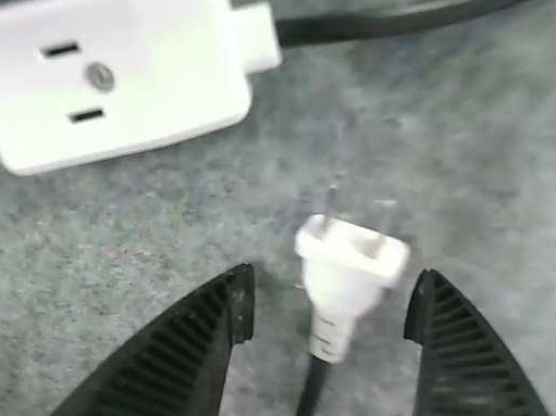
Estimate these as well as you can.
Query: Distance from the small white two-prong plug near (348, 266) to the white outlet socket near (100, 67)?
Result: Measured point to point, the white outlet socket near (100, 67) and the small white two-prong plug near (348, 266) are 6.6 centimeters apart.
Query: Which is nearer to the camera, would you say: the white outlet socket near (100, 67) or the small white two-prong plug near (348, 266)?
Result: From the camera's viewpoint, the closer of the white outlet socket near (100, 67) and the small white two-prong plug near (348, 266) is the white outlet socket.
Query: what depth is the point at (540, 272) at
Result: The distance between the lens and the point at (540, 272) is 12.5 centimeters.
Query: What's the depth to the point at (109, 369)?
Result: Measured from the camera, the point at (109, 369) is 8.9 centimeters away.
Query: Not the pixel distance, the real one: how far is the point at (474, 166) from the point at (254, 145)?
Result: The straight-line distance between the point at (474, 166) and the point at (254, 145) is 5.2 centimeters.
